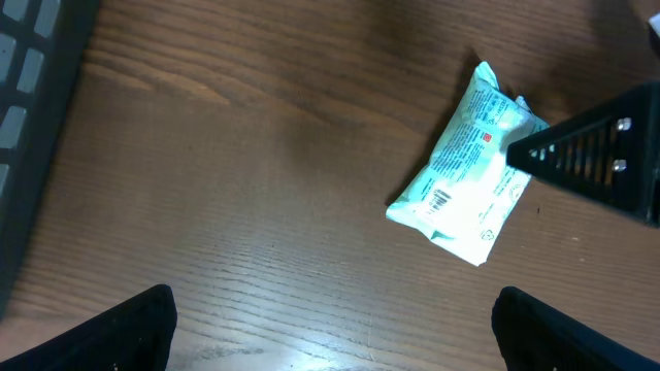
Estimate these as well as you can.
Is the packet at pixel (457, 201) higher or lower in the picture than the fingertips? Higher
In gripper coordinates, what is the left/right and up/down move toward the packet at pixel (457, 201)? Right by 0.090 metres, down by 0.042 metres
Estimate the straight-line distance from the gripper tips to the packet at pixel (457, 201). About 0.171 metres
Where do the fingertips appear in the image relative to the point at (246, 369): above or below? Above
